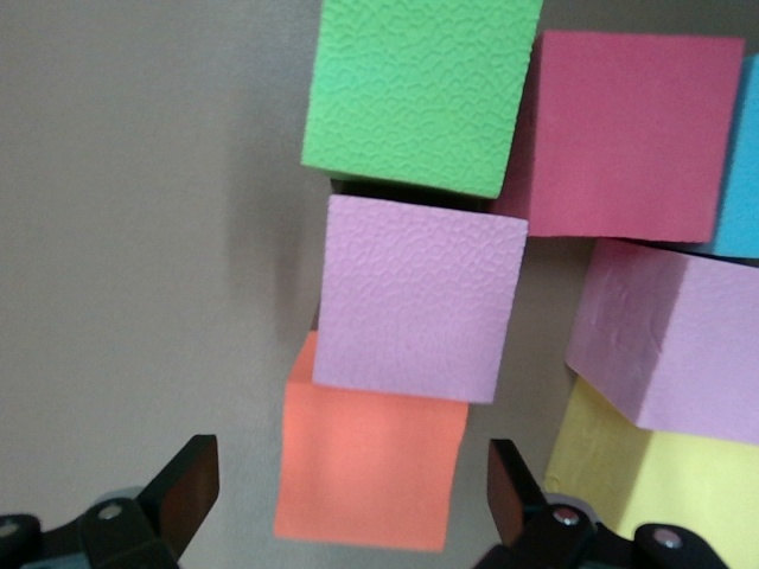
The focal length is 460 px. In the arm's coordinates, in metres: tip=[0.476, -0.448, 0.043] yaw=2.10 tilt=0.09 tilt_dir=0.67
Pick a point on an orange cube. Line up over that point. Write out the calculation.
Orange cube: at (369, 475)
Where the gripper would land: (354, 463)
Offset right in the image ≈ 0.005 m
Offset up in the image ≈ 0.001 m
Image right, in the arm's axes = (cos(yaw), sin(yaw)) = (cos(2.10), sin(2.10)) = (-0.505, 0.863)
Image up, in the arm's axes = (-sin(yaw), cos(yaw)) = (-0.863, -0.505)
Move = offset right · image right + offset up · image up = 0.005 · (-0.505, 0.863) + 0.001 · (-0.863, -0.505) = (-0.003, 0.004) m
Target = tip + move = (0.476, -0.448) + (-0.003, 0.004) = (0.473, -0.444) m
Distance to move = √((-0.003)² + 0.004²) = 0.005 m
Lined up to begin with (within 0.02 m)? 0.005 < 0.02, so yes
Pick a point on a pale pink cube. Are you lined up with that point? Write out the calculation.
Pale pink cube: at (415, 296)
Where the gripper would land: (354, 463)
Offset right in the image ≈ 0.022 m
Offset up in the image ≈ 0.063 m
Image right, in the arm's axes = (cos(yaw), sin(yaw)) = (cos(2.10), sin(2.10)) = (-0.505, 0.863)
Image up, in the arm's axes = (-sin(yaw), cos(yaw)) = (-0.863, -0.505)
Move = offset right · image right + offset up · image up = 0.022 · (-0.505, 0.863) + 0.063 · (-0.863, -0.505) = (-0.065, -0.013) m
Target = tip + move = (0.476, -0.448) + (-0.065, -0.013) = (0.411, -0.461) m
Distance to move = √((-0.065)² + (-0.013)²) = 0.066 m
Lined up (within 0.02 m)? 0.066 ≥ 0.02, so no
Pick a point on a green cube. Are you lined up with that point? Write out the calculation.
Green cube: at (415, 88)
Where the gripper would land: (354, 463)
Offset right in the image ≈ 0.022 m
Offset up in the image ≈ 0.123 m
Image right, in the arm's axes = (cos(yaw), sin(yaw)) = (cos(2.10), sin(2.10)) = (-0.505, 0.863)
Image up, in the arm's axes = (-sin(yaw), cos(yaw)) = (-0.863, -0.505)
Move = offset right · image right + offset up · image up = 0.022 · (-0.505, 0.863) + 0.123 · (-0.863, -0.505) = (-0.117, -0.043) m
Target = tip + move = (0.476, -0.448) + (-0.117, -0.043) = (0.359, -0.491) m
Distance to move = √((-0.117)² + (-0.043)²) = 0.125 m
Lined up (within 0.02 m)? 0.125 ≥ 0.02, so no
